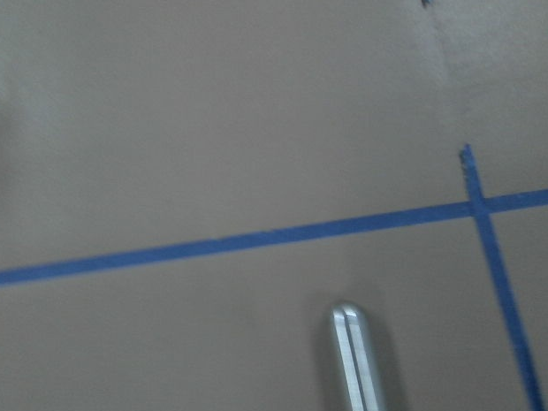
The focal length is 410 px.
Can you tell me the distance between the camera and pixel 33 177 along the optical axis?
0.280 metres

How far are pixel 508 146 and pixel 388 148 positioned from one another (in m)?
0.076

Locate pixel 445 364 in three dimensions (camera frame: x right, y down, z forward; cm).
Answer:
(9.9, 9.2, 23.7)

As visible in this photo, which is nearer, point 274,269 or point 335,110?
point 274,269

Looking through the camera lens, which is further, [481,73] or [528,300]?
[481,73]

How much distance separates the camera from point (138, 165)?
0.276 m

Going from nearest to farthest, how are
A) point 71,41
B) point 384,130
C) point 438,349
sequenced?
point 438,349 → point 384,130 → point 71,41

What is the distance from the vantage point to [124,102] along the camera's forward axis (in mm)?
287

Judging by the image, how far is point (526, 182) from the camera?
10.14 inches

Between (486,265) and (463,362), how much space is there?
2.32 inches

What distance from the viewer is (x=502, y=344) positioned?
0.780 ft

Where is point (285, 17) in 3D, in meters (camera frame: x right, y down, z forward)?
(0.008, -0.134, 0.294)

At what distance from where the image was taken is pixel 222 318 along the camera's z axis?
0.822 ft

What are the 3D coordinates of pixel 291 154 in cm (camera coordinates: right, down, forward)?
(1.1, -3.4, 27.1)

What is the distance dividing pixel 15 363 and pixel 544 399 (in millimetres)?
314

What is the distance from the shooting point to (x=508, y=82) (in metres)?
0.273

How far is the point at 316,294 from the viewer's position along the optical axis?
0.818 ft

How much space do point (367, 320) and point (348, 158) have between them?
0.102m

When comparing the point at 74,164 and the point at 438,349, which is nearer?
the point at 438,349

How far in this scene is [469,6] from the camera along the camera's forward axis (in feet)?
0.940

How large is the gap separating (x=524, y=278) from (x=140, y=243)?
9.35 inches

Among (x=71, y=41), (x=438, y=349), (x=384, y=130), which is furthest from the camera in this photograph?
(x=71, y=41)

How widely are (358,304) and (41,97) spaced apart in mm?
260
